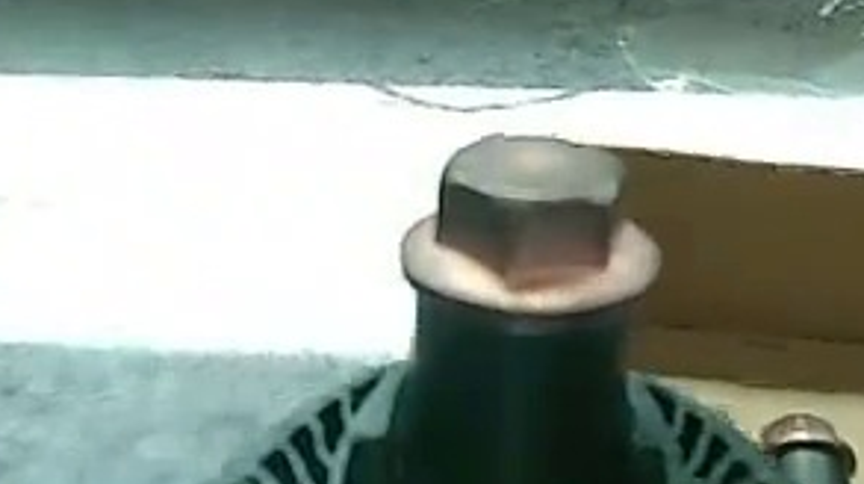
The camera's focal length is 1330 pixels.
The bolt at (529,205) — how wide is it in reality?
1.4 centimetres.
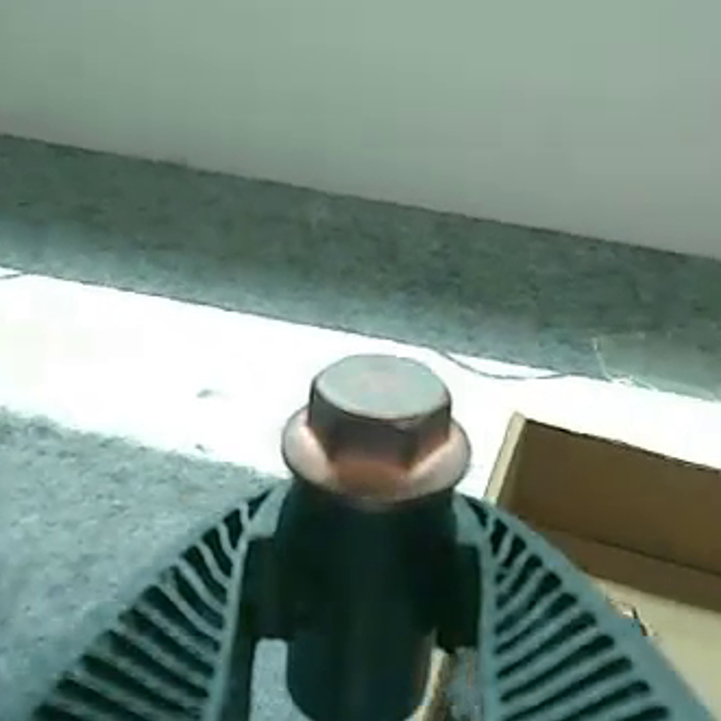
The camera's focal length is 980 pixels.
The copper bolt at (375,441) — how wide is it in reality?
1.9 centimetres.
